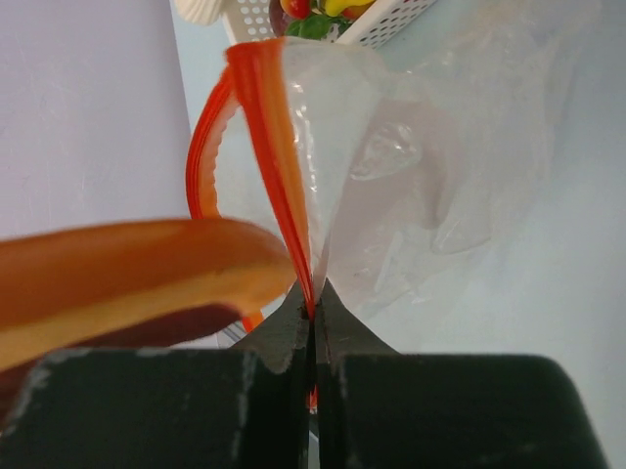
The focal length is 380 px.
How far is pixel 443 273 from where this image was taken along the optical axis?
35.7 cm

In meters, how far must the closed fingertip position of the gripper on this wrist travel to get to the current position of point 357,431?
0.119

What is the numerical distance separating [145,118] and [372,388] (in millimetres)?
796

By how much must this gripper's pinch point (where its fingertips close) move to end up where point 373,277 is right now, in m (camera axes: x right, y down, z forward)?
(0.057, 0.025, 0.233)

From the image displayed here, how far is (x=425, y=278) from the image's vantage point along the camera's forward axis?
14.44 inches

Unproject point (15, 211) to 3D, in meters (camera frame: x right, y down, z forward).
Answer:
(-0.501, -0.038, 0.623)

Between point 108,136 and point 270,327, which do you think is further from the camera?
point 108,136

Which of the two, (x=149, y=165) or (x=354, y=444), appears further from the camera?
(x=149, y=165)

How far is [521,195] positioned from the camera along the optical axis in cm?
28.9

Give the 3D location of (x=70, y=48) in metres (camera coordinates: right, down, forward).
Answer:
(-0.411, -0.310, 0.628)

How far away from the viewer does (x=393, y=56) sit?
342mm

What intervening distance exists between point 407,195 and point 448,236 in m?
0.053

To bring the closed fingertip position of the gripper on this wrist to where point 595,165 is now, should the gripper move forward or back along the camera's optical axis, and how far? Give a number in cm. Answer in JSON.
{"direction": "forward", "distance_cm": 9.7}

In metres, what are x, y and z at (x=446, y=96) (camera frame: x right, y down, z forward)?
(0.110, -0.118, 0.324)

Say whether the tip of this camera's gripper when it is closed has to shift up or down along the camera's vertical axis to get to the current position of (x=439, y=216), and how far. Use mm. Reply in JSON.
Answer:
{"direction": "up", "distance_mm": 34}

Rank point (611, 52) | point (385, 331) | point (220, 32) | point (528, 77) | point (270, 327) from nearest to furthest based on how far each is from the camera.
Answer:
point (270, 327) < point (611, 52) < point (528, 77) < point (385, 331) < point (220, 32)

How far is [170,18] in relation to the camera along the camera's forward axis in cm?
71.1

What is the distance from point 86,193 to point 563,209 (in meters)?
0.724

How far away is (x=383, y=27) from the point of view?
0.905ft

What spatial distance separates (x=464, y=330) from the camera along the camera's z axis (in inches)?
14.19

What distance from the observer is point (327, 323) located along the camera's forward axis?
0.307ft

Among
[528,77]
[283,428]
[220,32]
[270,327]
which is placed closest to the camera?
[283,428]

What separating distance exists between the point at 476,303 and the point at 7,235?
719mm

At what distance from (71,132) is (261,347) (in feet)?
2.404

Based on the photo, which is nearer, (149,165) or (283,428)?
(283,428)

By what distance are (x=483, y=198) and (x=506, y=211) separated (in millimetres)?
21

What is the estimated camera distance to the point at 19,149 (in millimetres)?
611
